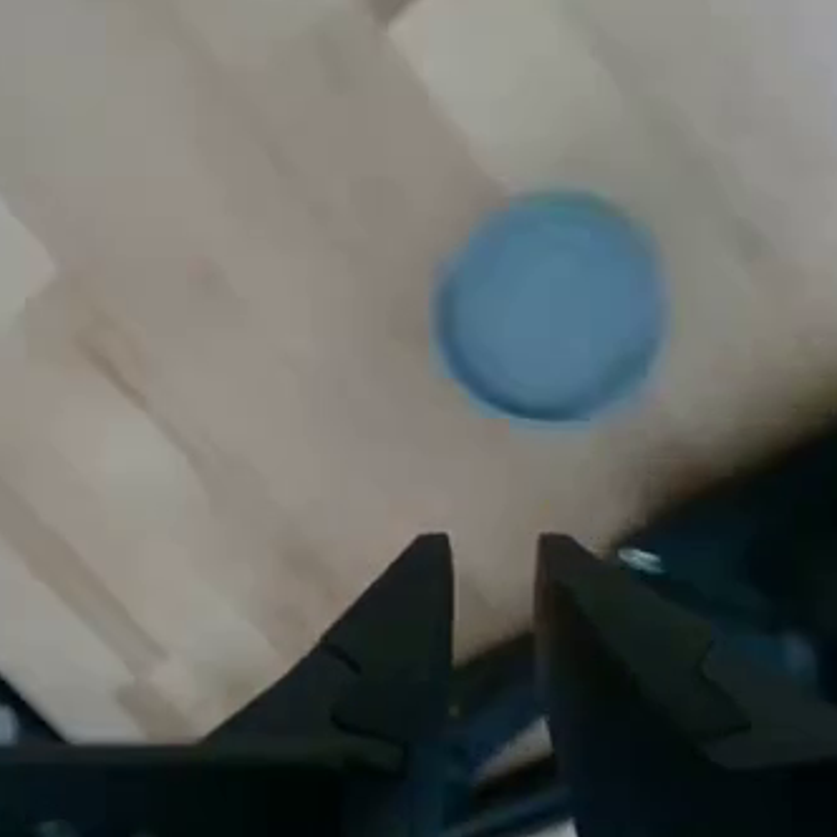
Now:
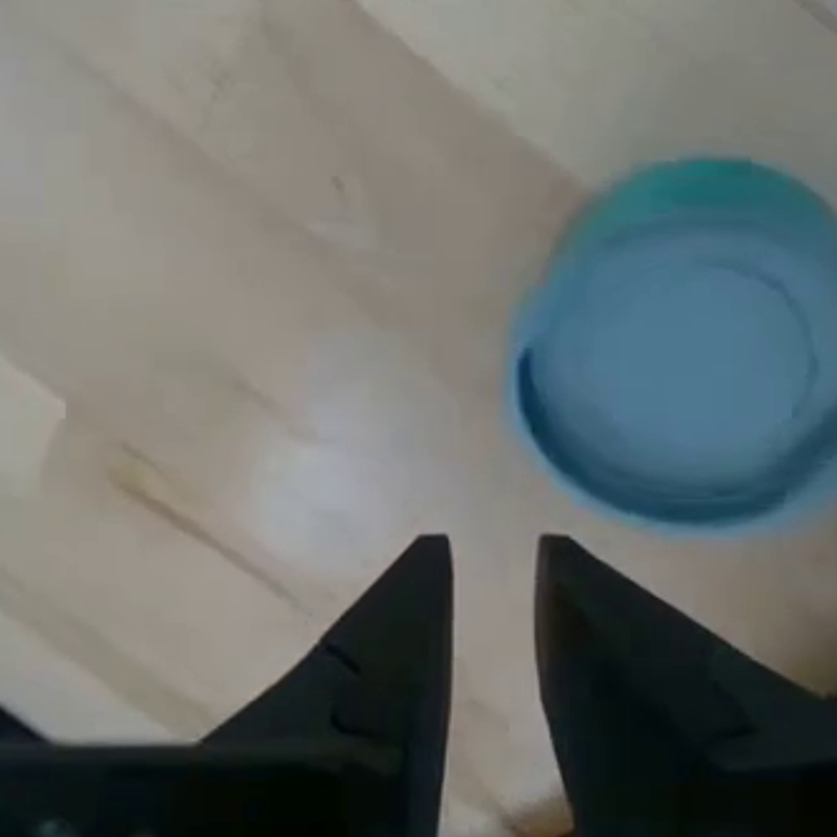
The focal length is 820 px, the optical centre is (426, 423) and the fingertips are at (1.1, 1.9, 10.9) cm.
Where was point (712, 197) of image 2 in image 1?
[580, 218]
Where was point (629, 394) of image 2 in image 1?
[506, 325]
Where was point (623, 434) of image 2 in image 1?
[496, 355]
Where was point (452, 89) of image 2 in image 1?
[435, 110]
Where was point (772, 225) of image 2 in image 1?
[613, 233]
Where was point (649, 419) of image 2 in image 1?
[515, 345]
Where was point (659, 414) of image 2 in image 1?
[521, 342]
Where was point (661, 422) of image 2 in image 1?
[522, 347]
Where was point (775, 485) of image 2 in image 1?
[582, 404]
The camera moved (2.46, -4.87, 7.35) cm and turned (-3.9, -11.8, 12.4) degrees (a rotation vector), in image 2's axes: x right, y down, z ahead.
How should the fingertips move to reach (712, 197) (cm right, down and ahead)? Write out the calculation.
Match in image 1: (580, 218)
Lens distortion: small
With the camera's turn undone = (580, 218) rotated by (3.9, 11.8, -12.4) degrees = (709, 94)
Disparity in y = 94 - 197 = -103 px
Pixels from centre = 94 - 423 = -329 px
Depth = (focal length * move down - pixels from centre * move ahead) / disparity = (820 * (-4.87) - (-329) * 7.35) / (-103) = (-3993.4 - (-2418.15)) / (-103) = -1575.25 / (-103) = 15.3 cm
Right of the camera = (x - centre x) * depth / focal length = (712 - 426) * 15.3 / 820 = 5.3 cm
Down from the camera = (y - centre y) * depth / focal length = (197 - 423) * 15.3 / 820 = -4.2 cm
From the fingertips = (right, down, depth) - fingertips = (5.3, -4.2, 15.3) - (1.1, 1.9, 10.9) = (4.2, -6.1, 4.4) cm
Between the fingers? no
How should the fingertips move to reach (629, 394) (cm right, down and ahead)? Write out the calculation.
Match in image 1: (506, 325)
Lens distortion: small
With the camera's turn undone = (506, 325) rotated by (3.9, 11.8, -12.4) degrees = (652, 228)
Disparity in y = 228 - 394 = -166 px
Pixels from centre = 228 - 423 = -195 px
Depth = (focal length * move down - pixels from centre * move ahead) / disparity = (820 * (-4.87) - (-195) * 7.35) / (-166) = (-3993.4 - (-1433.25)) / (-166) = -2560.15 / (-166) = 15.4 cm
Right of the camera = (x - centre x) * depth / focal length = (629 - 426) * 15.4 / 820 = 3.8 cm
Down from the camera = (y - centre y) * depth / focal length = (394 - 423) * 15.4 / 820 = -0.5 cm
From the fingertips = (right, down, depth) - fingertips = (3.8, -0.5, 15.4) - (1.1, 1.9, 10.9) = (2.7, -2.4, 4.5) cm
Between the fingers? no
